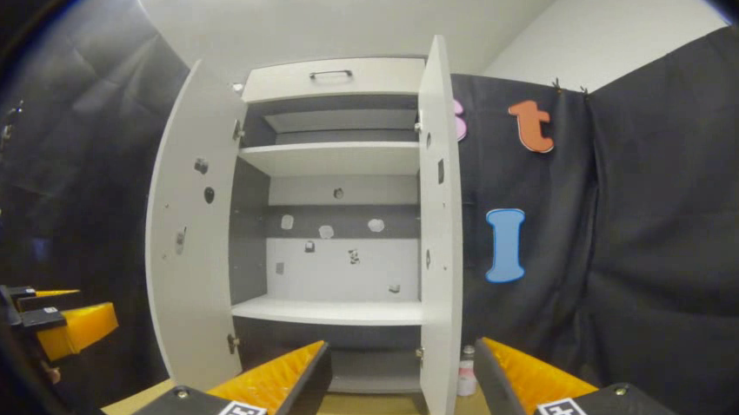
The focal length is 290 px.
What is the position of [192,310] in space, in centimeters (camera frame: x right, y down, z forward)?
(-35.6, 21.5, 43.5)

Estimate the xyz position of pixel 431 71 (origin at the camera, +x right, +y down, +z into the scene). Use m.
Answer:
(0.115, -0.313, 0.491)

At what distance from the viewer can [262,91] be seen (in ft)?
2.223

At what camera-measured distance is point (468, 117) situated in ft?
3.441

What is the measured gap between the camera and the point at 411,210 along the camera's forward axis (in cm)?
90.4

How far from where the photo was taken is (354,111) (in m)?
0.781

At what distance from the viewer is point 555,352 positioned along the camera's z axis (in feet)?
2.854

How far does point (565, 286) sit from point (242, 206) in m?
1.221

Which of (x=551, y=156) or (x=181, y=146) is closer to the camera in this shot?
(x=181, y=146)

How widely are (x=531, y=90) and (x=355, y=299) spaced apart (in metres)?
1.286

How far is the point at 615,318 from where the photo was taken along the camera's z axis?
0.694 meters

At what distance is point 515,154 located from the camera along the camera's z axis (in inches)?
39.92

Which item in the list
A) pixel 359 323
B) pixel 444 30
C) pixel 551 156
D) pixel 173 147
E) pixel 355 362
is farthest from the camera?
pixel 444 30

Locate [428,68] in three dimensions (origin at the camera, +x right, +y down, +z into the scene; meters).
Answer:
(0.116, -0.346, 0.528)

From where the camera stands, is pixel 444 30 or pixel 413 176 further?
pixel 444 30

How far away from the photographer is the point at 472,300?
943mm

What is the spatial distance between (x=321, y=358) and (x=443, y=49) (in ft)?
1.732

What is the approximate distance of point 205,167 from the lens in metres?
0.522

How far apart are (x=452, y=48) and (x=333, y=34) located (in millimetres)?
1032

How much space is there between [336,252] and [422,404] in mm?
595

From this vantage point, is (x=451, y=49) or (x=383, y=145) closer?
(x=383, y=145)

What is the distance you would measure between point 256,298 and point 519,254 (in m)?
0.954

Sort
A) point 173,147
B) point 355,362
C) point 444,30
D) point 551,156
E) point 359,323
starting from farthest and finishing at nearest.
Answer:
point 444,30
point 551,156
point 355,362
point 359,323
point 173,147
